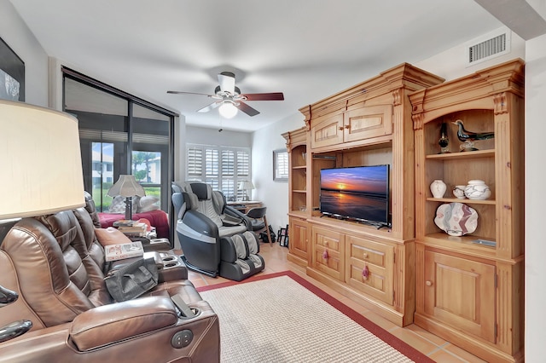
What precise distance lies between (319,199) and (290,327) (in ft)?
5.93

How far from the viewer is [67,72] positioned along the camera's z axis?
281cm

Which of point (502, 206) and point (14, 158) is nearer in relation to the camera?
point (14, 158)

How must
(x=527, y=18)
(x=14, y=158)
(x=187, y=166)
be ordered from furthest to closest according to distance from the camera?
(x=187, y=166) → (x=527, y=18) → (x=14, y=158)

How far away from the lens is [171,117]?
15.4 ft

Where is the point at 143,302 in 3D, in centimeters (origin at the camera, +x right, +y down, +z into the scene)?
(-59, 55, 116)

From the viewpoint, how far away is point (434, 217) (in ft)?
7.62

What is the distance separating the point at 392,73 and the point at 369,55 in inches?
15.9

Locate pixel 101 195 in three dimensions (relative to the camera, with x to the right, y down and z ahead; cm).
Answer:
(-233, 19, 348)

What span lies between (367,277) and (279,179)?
9.64 ft

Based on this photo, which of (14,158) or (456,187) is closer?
(14,158)

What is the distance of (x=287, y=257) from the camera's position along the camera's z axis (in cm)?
403

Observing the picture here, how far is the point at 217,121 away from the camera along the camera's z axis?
17.4 ft

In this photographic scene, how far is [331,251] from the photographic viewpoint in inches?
120

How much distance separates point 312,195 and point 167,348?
8.69 feet

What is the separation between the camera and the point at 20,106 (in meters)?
0.59

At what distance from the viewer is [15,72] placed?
6.04ft

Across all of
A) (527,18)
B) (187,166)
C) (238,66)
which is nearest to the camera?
(527,18)

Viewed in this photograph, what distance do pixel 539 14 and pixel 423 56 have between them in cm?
114

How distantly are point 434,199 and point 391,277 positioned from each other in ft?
2.62

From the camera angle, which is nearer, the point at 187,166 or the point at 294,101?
the point at 294,101

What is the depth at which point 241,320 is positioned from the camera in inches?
90.9

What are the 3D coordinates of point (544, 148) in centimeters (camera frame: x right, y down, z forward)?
(164, -20, 155)
